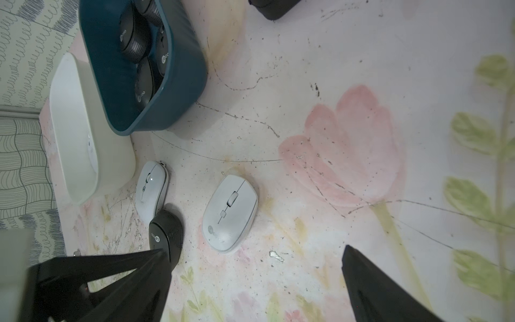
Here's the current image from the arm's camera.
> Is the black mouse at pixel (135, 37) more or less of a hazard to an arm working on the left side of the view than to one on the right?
more
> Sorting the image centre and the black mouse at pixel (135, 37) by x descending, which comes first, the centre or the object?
the centre
